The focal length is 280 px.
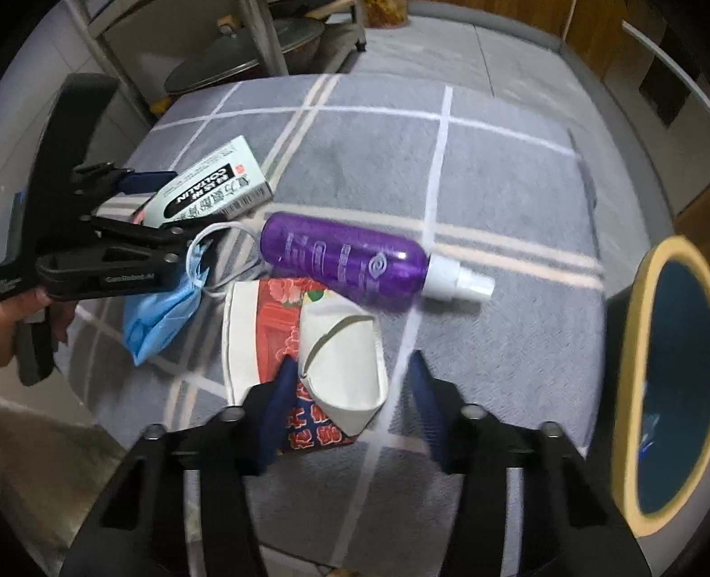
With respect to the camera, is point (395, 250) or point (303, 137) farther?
point (303, 137)

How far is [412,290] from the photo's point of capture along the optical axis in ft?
0.442

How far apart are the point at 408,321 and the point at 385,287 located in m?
0.028

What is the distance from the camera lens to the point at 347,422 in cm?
11.8

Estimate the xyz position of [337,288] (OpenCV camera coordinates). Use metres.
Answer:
(-0.010, 0.000, 0.151)

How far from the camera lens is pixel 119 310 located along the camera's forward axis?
169mm

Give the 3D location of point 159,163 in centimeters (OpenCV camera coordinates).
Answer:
(-21.1, -13.7, 22.2)

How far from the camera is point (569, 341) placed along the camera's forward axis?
0.131 m

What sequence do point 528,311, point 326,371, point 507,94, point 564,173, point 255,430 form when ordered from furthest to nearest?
1. point 507,94
2. point 564,173
3. point 528,311
4. point 326,371
5. point 255,430

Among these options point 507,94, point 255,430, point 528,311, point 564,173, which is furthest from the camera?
point 507,94

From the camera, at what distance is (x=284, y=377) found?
0.348 ft

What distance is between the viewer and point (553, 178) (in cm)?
16.9

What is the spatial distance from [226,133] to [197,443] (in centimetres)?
26.4

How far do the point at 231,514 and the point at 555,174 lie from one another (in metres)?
0.273

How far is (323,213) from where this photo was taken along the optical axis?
178 millimetres

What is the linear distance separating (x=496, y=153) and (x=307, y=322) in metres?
0.191

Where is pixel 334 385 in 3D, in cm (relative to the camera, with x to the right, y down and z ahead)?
(-0.9, 4.3, 11.7)

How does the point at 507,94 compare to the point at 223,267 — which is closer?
the point at 223,267

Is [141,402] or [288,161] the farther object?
[288,161]

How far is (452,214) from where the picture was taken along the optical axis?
16.8 cm

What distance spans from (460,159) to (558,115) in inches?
27.89

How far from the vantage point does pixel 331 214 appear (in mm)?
177

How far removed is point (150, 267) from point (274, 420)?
0.091m
